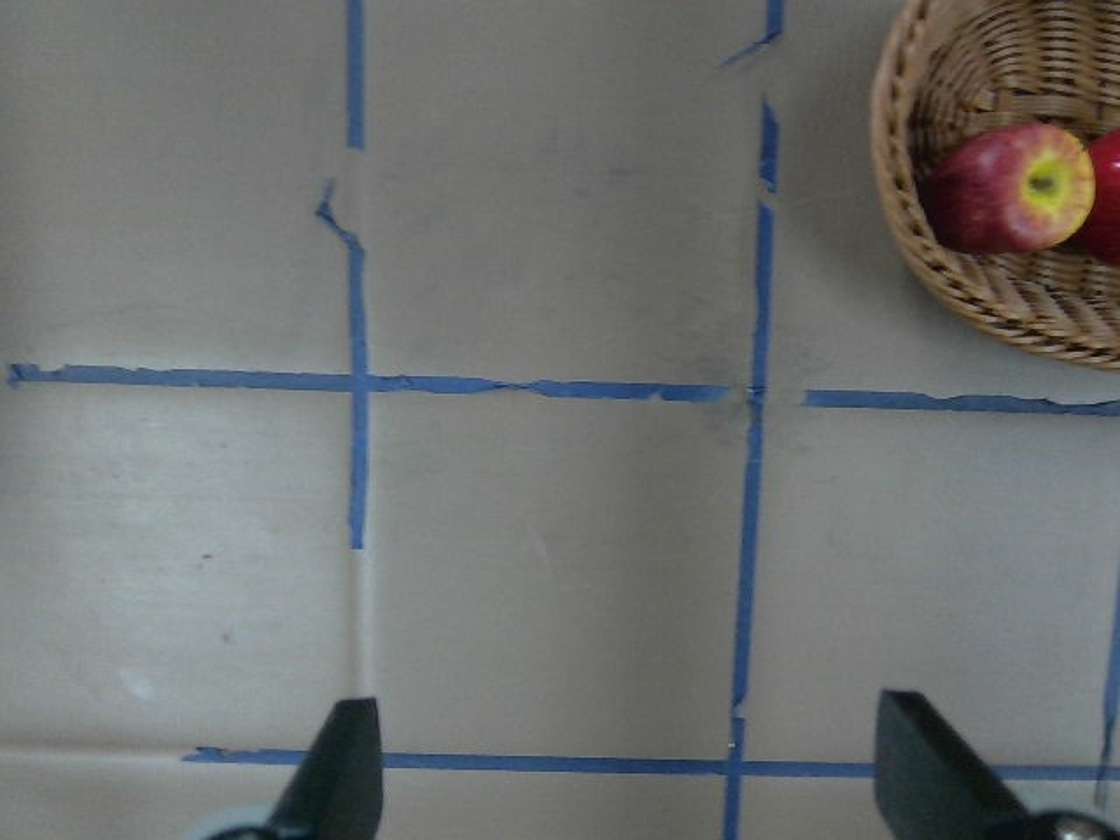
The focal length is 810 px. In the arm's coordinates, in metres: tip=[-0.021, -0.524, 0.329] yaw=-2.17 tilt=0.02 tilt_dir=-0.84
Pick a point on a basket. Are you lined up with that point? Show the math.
Basket: pixel (970, 69)
Going straight down, the gripper lands at: (583, 476)
Gap right in the picture: about 0.220 m
Gap up in the picture: about 0.228 m
Picture right, in the arm's axes = (cos(yaw), sin(yaw)) = (cos(-2.17), sin(-2.17)) = (-0.564, -0.826)
Picture up, in the arm's axes = (-sin(yaw), cos(yaw)) = (0.826, -0.564)
Move = gap right * picture right + gap up * picture up = 0.220 * (-0.564, -0.826) + 0.228 * (0.826, -0.564) = (0.064, -0.310) m
Goal = tip + move = (-0.021, -0.524) + (0.064, -0.310) = (0.043, -0.834) m
Length of the move = sqrt(0.064^2 + (-0.310)^2) = 0.317 m
Lined up (within 0.02 m)? 0.317 >= 0.02, so no
